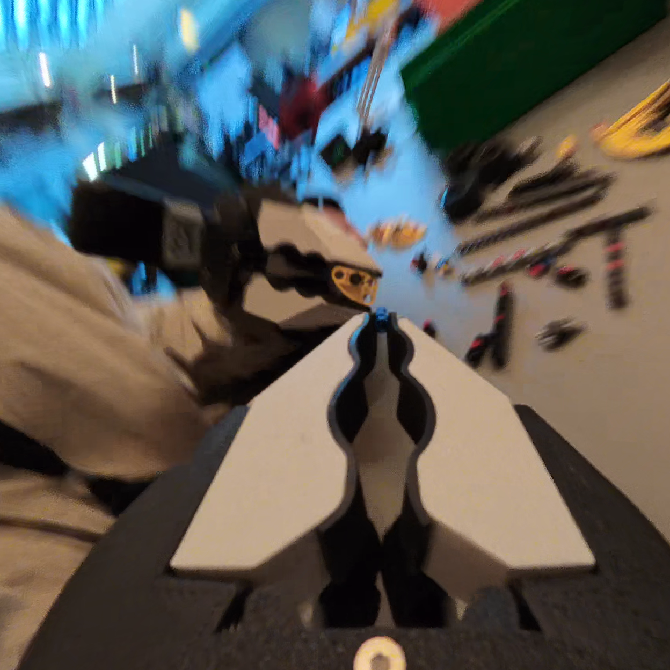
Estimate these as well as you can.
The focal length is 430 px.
the depth at the green bin at column 531, row 65? (Unit: millimeters) Roughly is fine. Write numbers in words.
Answer: four hundred sixty-five millimetres
closer one? point column 269, row 523 / point column 142, row 77
Answer: point column 269, row 523
Please tell me the depth of point column 413, row 7 as seen from the camera. (Unit: millimeters) Roughly is fine. Write numbers in words.
Answer: two thousand six hundred twenty-four millimetres
From the viewpoint of this shot, is point column 214, row 603 under 30 millimetres away? True or false?
Answer: false
At what distance from the camera does point column 330, row 212 appear? (Unit: millimeters) Roughly is fine. Write numbers in words.
Answer: two hundred ninety-seven millimetres
Tell me how far into the scene point column 209, row 65 sits, measured from the camera. (Unit: millimeters) Roughly is fine. Write numbers in words.
Answer: five thousand three hundred forty millimetres
depth of point column 514, row 254
(Unit: millimeters) Roughly is fine. Write numbers in words.
Answer: three hundred seven millimetres
